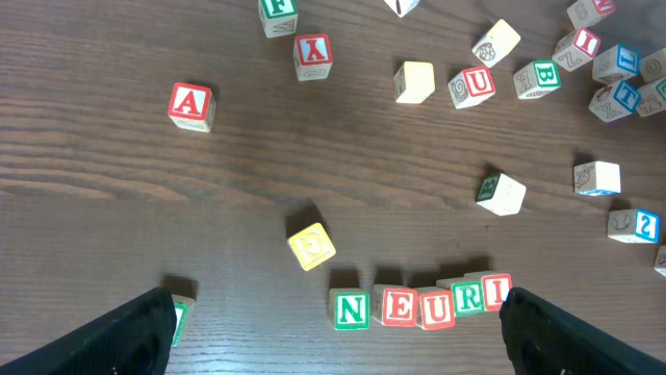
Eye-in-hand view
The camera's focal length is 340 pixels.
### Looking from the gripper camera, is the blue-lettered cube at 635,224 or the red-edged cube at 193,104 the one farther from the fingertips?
The blue-lettered cube

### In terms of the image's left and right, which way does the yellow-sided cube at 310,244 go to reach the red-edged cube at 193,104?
Left

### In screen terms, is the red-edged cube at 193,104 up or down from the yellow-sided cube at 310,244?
Up

